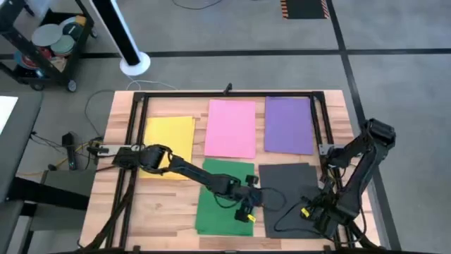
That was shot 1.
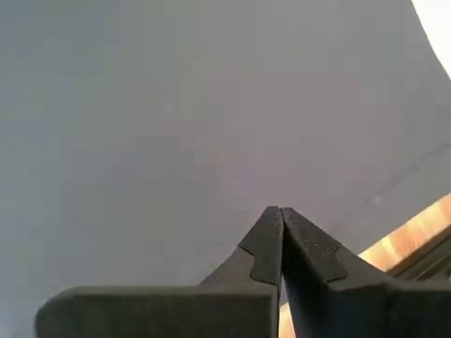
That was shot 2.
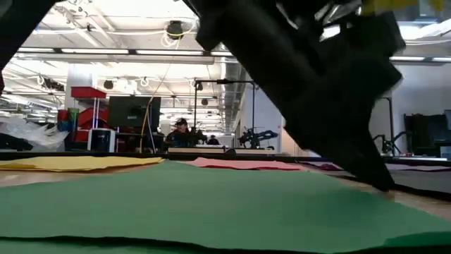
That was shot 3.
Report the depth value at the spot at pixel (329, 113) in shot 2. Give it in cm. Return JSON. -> {"value_cm": 18.4}
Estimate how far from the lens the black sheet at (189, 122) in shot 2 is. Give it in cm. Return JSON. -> {"value_cm": 17.7}
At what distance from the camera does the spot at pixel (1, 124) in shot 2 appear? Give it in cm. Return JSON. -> {"value_cm": 16.8}
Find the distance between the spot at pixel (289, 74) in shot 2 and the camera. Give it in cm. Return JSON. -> {"value_cm": 18.1}
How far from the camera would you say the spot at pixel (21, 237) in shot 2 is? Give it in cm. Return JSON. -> {"value_cm": 17.1}
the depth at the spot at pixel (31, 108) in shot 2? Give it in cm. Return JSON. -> {"value_cm": 16.8}
